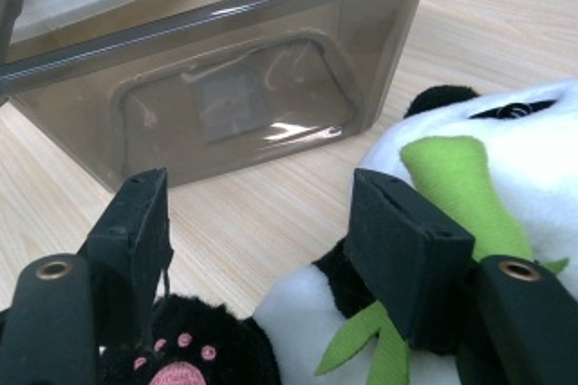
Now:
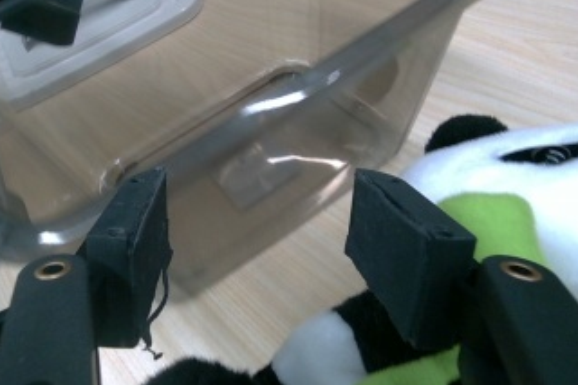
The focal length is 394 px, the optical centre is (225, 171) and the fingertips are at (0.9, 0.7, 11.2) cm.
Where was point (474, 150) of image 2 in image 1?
[445, 112]
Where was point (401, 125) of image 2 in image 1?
[374, 99]
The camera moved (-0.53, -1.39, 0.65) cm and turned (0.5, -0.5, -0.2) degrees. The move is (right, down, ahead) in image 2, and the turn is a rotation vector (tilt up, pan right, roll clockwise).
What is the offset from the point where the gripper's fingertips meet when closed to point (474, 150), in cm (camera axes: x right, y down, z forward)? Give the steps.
Same point in image 1: (445, 112)
Lens distortion: small
Without the rotation = (445, 112) rotated by (-0.5, 0.5, 0.2) degrees = (449, 116)
Shift in y = 116 - 150 = -34 px
Pixels from centre = 116 - 171 = -55 px
Depth = (focal length × move down - pixels from centre × move ahead) / shift = (394 × (-1.39) - (-55) × 0.65) / (-34) = (-547.66 - (-35.75)) / (-34) = -511.91 / (-34) = 15.1 cm
Right of the camera = (x - centre x) × depth / focal length = (474 - 225) × 15.1 / 394 = 9.5 cm
Down from the camera = (y - centre y) × depth / focal length = (150 - 171) × 15.1 / 394 = -0.8 cm
From the fingertips = (right, down, depth) - fingertips = (9.5, -0.8, 15.1) - (0.9, 0.7, 11.2) = (8.6, -1.5, 3.9) cm
Between the fingers? no
